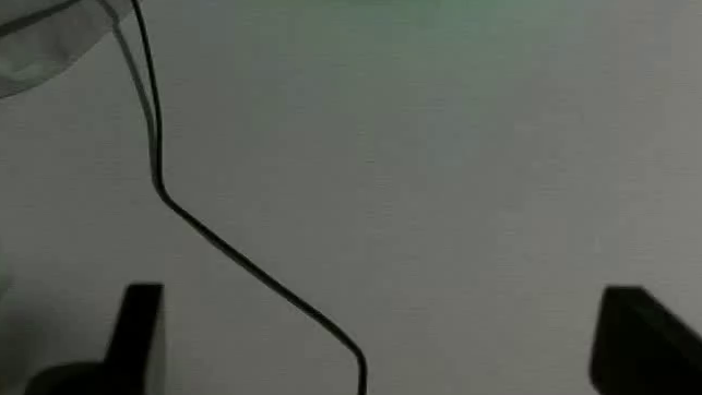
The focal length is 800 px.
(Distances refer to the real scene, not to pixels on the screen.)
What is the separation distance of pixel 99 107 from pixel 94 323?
0.487 feet

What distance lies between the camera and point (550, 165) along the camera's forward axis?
1.625 feet

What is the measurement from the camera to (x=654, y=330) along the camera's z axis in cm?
14.7

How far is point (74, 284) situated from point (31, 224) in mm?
52

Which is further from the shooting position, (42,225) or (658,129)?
(42,225)

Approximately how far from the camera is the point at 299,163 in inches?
20.08

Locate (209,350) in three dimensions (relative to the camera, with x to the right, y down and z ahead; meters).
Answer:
(-0.095, 0.103, 0.525)

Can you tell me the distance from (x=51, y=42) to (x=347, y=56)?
0.20 m

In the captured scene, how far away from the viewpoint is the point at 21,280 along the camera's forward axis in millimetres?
534

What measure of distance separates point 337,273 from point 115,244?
0.498 ft

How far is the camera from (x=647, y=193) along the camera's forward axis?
1.611ft

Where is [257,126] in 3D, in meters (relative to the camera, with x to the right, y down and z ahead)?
(-0.060, -0.046, 0.511)

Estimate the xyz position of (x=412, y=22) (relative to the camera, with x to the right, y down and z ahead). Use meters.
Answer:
(0.035, -0.105, 0.497)

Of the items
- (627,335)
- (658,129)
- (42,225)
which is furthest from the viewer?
(42,225)

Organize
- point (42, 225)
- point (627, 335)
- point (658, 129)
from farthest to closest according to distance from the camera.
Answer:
point (42, 225) > point (658, 129) > point (627, 335)

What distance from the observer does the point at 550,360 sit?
503 millimetres

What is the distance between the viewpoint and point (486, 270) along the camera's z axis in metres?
0.50

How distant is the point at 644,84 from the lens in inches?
19.16

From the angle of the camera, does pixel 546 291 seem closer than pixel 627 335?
No

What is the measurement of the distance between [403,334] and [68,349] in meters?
0.23

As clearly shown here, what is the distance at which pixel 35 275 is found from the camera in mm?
533

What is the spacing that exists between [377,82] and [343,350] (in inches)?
6.72
